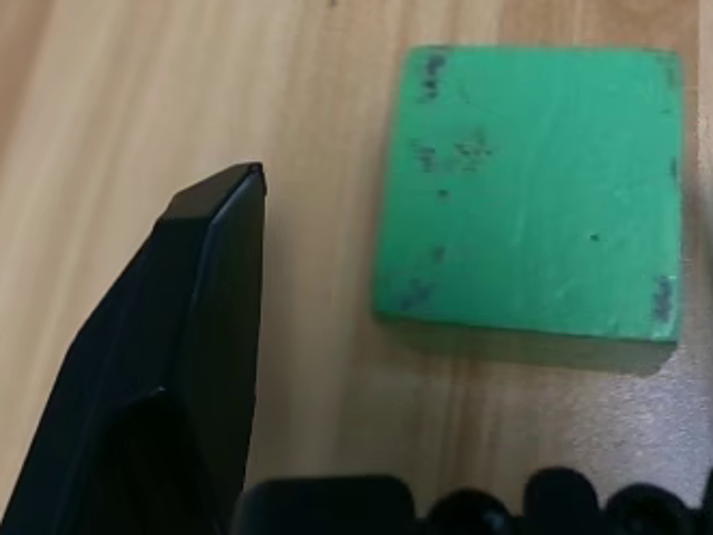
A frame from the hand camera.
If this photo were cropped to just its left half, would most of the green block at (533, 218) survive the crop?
no

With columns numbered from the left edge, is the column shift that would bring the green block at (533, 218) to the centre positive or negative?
negative

